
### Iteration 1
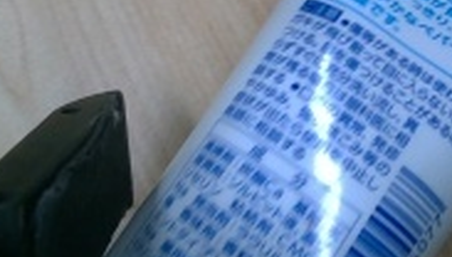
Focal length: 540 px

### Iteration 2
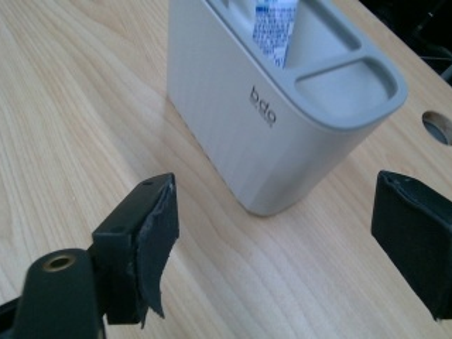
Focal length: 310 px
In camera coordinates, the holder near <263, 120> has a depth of 0.16 m.
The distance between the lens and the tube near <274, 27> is 0.17 m.
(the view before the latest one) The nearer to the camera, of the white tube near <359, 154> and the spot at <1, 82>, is the white tube near <359, 154>.
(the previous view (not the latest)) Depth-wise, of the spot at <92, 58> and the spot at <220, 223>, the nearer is the spot at <220, 223>.
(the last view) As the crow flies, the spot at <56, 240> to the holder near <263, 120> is 0.14 m.
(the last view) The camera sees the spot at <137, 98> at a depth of 0.26 m.
